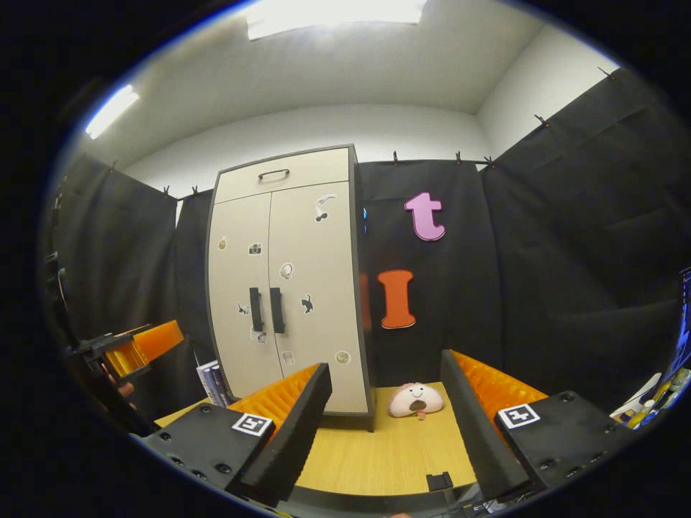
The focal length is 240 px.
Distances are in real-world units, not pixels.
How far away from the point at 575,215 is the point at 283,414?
4.090 feet

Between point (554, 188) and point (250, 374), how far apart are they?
1.63 m

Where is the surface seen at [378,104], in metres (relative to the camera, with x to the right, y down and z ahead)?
(0.299, -2.053, 2.115)

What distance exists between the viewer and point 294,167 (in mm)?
734

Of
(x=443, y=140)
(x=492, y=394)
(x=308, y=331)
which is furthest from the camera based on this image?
(x=443, y=140)

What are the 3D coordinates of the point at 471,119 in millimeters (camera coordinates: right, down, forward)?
(1413, -1954, 1987)

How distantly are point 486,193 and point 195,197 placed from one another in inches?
87.81

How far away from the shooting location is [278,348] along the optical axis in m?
0.64

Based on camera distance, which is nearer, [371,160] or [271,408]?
[271,408]

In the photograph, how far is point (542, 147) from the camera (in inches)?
29.89

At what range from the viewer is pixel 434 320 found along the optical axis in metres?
1.21

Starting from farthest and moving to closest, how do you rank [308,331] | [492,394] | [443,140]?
[443,140] → [308,331] → [492,394]

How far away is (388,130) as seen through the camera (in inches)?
79.46

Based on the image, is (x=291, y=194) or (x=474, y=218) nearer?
(x=291, y=194)

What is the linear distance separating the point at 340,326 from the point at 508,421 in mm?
579

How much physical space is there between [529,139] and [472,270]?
1.01 metres

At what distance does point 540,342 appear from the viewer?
2.761 feet

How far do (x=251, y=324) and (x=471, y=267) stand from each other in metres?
1.21

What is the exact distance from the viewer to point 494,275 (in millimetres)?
1207

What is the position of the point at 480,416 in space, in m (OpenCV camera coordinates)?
(0.057, 0.082, 0.067)

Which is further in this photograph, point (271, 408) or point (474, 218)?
point (474, 218)

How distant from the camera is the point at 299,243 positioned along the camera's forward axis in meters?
0.67

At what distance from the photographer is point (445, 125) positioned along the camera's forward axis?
1.98m
